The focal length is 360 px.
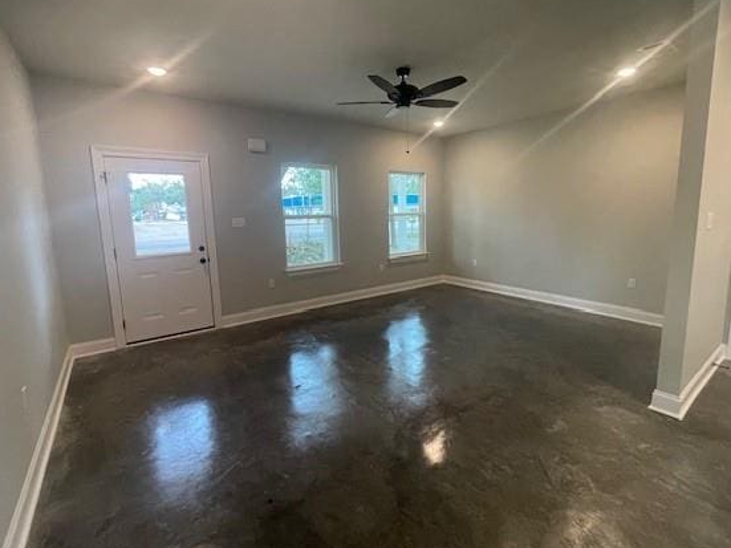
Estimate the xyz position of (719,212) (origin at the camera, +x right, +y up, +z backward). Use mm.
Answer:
(2636, 461, -2639)

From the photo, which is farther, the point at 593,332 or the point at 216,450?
the point at 593,332

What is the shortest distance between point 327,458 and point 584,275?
438 cm

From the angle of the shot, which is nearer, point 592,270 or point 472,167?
point 592,270

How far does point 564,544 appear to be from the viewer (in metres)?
1.58

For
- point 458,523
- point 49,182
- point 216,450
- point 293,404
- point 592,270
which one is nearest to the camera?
point 458,523

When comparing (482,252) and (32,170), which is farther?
(482,252)

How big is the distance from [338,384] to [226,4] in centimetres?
285

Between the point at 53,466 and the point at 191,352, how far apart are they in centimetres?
168

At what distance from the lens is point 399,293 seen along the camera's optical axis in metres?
6.08

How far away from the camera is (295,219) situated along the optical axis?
5134 mm

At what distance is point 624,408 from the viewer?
259cm

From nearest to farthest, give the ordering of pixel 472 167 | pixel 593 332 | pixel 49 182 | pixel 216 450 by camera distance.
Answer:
pixel 216 450 → pixel 49 182 → pixel 593 332 → pixel 472 167

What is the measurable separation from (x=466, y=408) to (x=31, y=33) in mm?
4133

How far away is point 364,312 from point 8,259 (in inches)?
144

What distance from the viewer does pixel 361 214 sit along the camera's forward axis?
18.7ft

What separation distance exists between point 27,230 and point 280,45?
7.53ft

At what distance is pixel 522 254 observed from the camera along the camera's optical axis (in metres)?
5.64

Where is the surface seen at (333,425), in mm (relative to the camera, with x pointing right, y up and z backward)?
(-213, -1008, -2487)

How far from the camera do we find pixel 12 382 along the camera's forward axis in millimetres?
1882

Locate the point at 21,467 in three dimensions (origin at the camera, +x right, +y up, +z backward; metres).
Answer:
(-1.69, -0.94, -1.85)

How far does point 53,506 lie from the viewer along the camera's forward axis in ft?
6.19

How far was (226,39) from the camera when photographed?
107 inches
